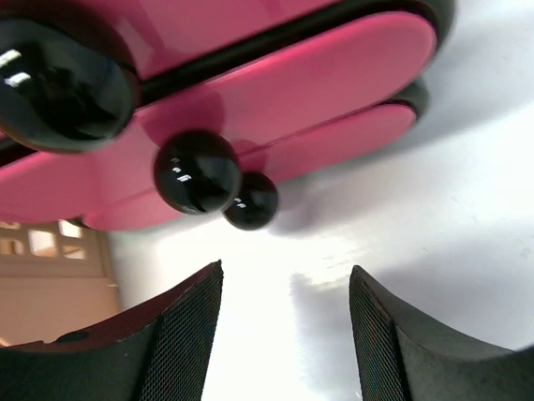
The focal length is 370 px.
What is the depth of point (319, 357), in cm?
20.3
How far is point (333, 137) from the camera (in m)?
0.167
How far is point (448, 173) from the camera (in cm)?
20.1
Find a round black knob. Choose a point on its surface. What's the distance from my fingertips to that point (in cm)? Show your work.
Where the fingertips would meet: pixel (283, 271), depth ≈ 14.9 cm
Round black knob: pixel (69, 98), depth ≈ 7.3 cm
Forward = object depth - fingertip depth = 7.3 - 14.9 = -7.6 cm
Right of the fingertips ≈ -4.0 cm
Down from the fingertips ≈ -4.4 cm
Straight-line distance = sqrt(forward^2 + right^2 + down^2) = sqrt((-7.6)^2 + (-4.0)^2 + (-4.4)^2) = 9.6 cm
